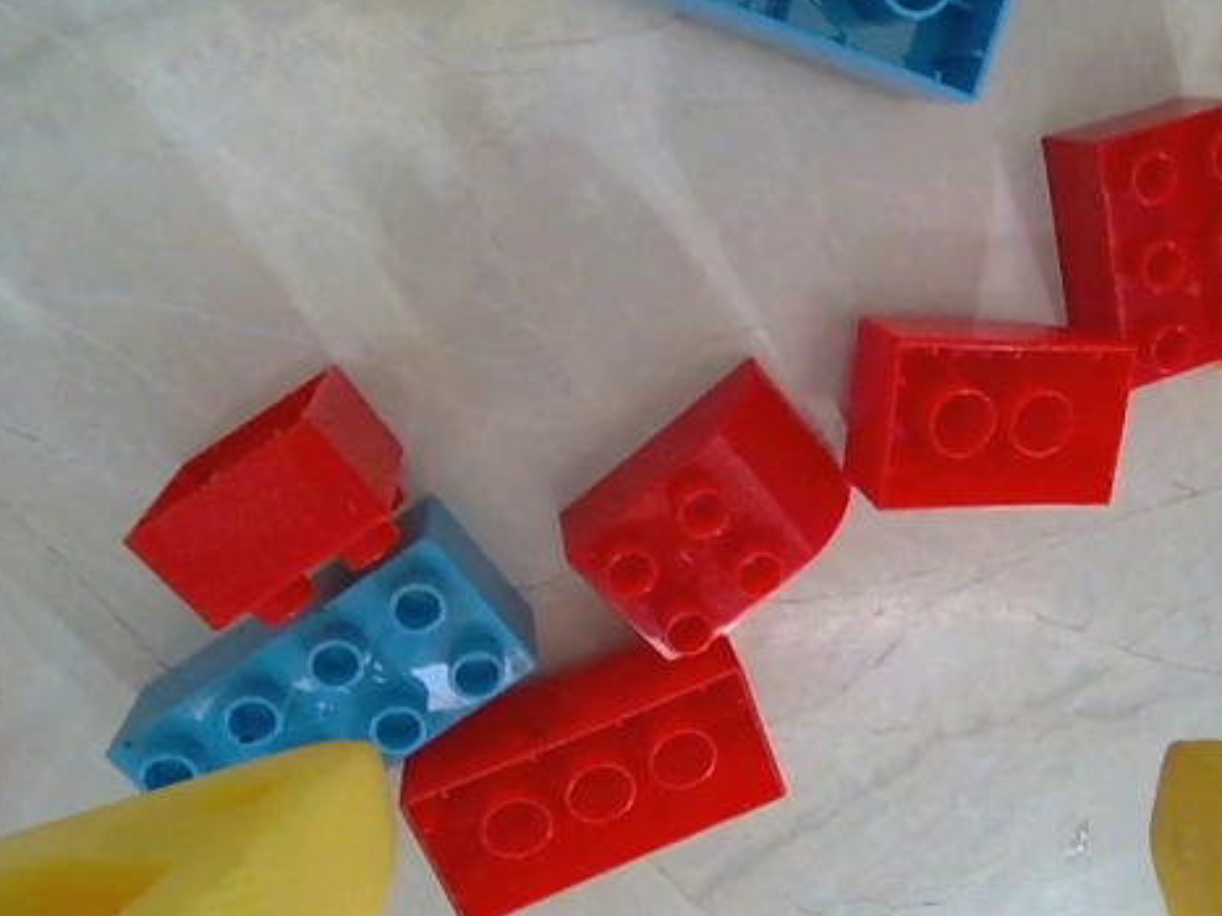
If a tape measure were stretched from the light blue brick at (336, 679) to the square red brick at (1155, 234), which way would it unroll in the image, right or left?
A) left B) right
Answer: B)
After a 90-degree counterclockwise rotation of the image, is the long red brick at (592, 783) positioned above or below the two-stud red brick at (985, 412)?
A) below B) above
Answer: A)
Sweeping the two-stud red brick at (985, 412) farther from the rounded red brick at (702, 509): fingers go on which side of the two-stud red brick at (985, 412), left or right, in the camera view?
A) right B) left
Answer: B)
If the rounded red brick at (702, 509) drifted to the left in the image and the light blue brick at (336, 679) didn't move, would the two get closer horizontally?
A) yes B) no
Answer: A)
